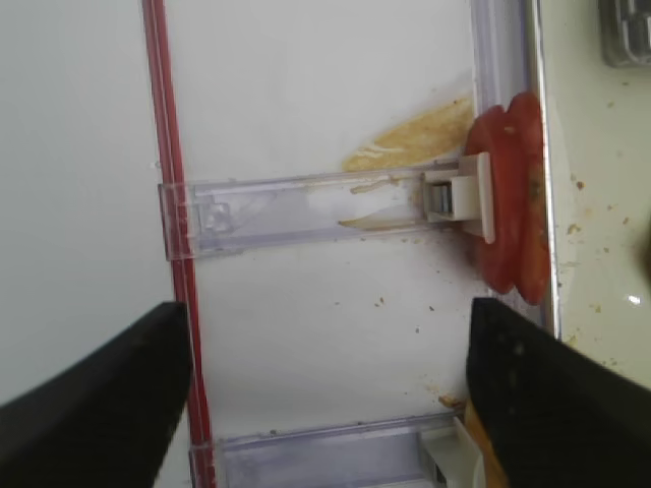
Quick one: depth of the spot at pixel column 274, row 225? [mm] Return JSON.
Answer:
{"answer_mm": 258}
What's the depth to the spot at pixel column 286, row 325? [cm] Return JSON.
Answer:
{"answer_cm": 26.2}
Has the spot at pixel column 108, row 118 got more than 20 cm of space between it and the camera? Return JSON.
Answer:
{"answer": true}
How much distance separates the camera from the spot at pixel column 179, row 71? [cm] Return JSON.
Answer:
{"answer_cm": 25.0}
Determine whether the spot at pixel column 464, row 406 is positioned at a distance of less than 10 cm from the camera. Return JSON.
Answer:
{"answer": false}
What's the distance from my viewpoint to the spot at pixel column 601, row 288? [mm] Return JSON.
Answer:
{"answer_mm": 272}
